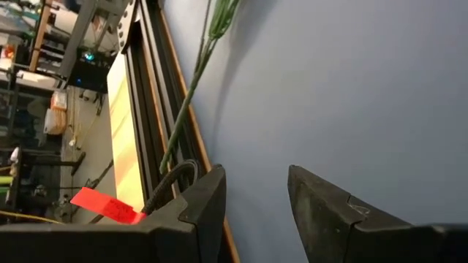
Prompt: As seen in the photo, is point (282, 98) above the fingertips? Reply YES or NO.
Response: YES

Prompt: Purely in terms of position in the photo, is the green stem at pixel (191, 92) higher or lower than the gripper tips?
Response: higher

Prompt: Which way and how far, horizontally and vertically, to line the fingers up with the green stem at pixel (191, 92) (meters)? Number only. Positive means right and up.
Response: (-0.046, +0.022)

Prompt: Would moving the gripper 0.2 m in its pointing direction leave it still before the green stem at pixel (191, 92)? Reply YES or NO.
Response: NO

